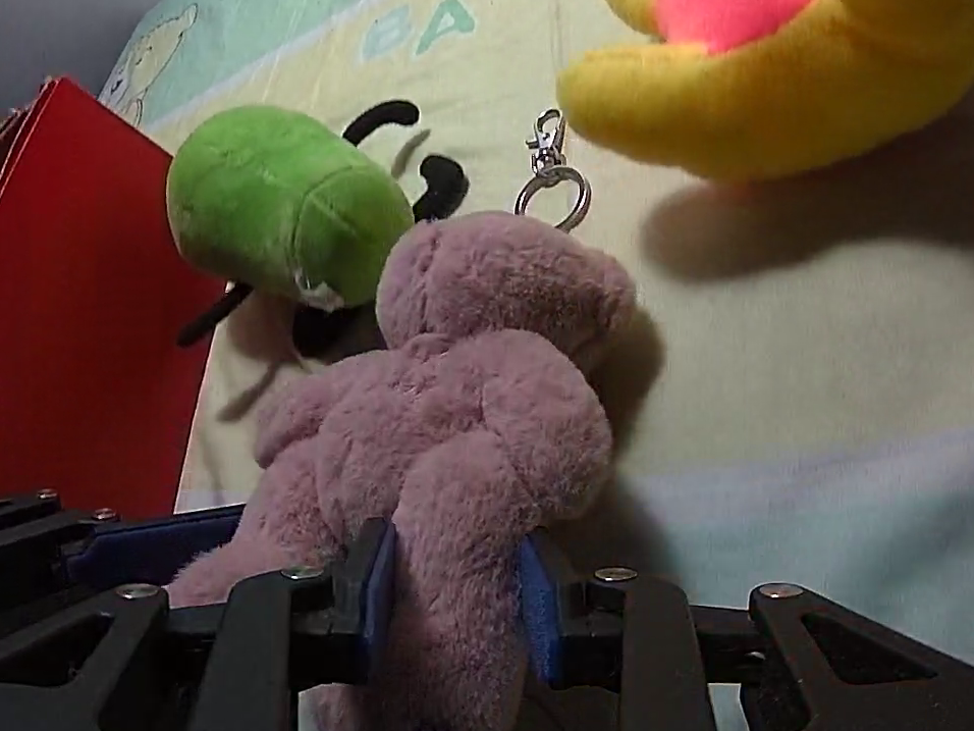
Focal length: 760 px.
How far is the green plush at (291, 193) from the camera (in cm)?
28.3
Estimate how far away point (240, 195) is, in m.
0.27
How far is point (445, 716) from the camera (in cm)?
11.7
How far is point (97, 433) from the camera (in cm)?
29.2
